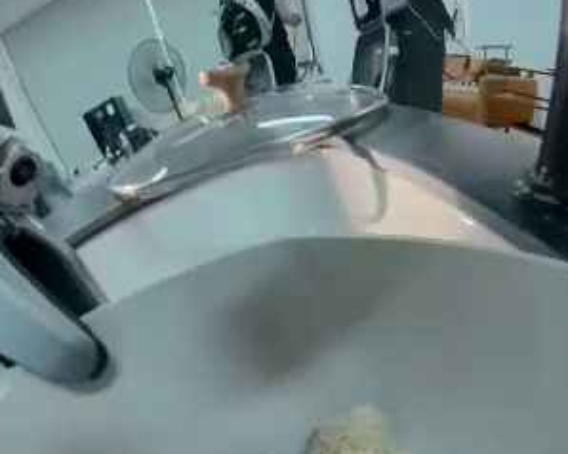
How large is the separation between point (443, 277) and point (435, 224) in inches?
2.09

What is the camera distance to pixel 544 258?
70mm

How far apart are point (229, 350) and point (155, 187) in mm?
174

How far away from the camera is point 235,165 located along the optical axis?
0.271 m

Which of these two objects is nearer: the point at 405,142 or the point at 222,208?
the point at 405,142

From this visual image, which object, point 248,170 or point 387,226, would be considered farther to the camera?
point 248,170

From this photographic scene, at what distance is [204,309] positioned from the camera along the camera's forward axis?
0.138 meters

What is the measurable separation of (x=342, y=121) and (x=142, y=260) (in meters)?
0.207

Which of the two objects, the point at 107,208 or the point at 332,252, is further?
the point at 107,208

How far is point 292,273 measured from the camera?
0.438ft

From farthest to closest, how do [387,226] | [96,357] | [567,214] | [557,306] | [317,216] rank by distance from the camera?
[317,216] > [387,226] > [96,357] > [567,214] > [557,306]

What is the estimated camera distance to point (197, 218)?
27.3cm

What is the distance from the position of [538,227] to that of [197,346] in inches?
6.39

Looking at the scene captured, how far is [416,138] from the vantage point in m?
0.193

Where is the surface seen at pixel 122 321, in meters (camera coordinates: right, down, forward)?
(-0.081, 0.041, 0.133)

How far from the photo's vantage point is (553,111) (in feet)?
0.287

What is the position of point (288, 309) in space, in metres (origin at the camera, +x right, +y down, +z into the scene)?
(0.001, 0.038, 0.133)

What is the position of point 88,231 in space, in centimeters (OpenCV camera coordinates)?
(-18.2, -0.5, 26.2)

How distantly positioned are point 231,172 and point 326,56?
14.096ft

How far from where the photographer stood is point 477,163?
142mm

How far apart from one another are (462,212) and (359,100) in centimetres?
19.8

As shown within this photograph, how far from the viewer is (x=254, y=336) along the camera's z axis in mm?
135

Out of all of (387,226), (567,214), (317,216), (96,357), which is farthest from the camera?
(317,216)
